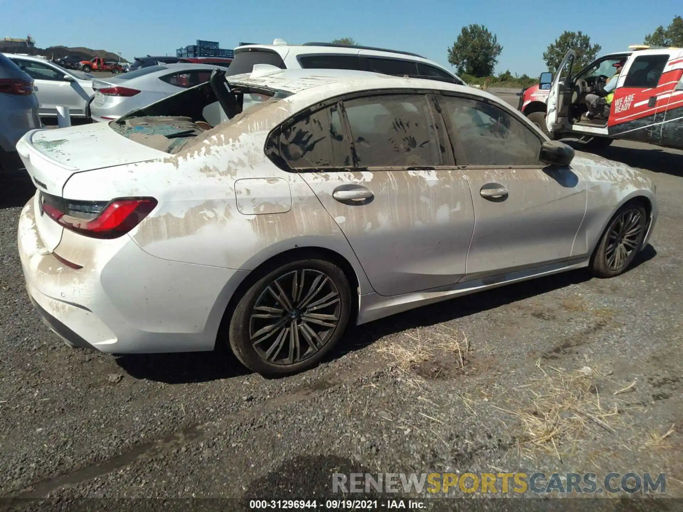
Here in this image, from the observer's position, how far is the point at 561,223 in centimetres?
374

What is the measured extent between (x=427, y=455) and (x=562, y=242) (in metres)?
2.23

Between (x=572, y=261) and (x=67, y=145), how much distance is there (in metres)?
3.62

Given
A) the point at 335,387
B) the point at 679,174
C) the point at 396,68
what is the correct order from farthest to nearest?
1. the point at 679,174
2. the point at 396,68
3. the point at 335,387

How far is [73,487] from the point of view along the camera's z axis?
6.86 ft

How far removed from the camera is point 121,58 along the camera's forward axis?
62625 millimetres

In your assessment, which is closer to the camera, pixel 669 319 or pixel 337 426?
pixel 337 426

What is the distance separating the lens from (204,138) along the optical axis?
8.39 ft

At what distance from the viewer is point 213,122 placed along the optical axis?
385 cm

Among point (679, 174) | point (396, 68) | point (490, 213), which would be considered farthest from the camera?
point (679, 174)

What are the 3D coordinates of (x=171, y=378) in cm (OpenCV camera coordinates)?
(-95, 68, 284)

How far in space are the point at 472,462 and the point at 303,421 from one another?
82cm

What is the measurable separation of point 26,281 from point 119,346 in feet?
2.27

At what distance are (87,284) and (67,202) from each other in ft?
1.34

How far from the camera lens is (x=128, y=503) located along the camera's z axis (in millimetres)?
2023

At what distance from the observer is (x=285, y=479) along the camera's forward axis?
218 centimetres

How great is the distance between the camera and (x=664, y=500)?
7.16ft

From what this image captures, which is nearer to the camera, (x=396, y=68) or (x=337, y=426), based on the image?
(x=337, y=426)

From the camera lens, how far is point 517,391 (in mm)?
2838

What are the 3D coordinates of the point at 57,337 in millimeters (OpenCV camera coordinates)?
(-1739, 502, 3127)

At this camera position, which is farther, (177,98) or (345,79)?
(177,98)

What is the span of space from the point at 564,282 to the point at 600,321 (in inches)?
28.2

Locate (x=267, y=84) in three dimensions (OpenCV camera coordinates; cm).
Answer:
(-47, -109, 323)
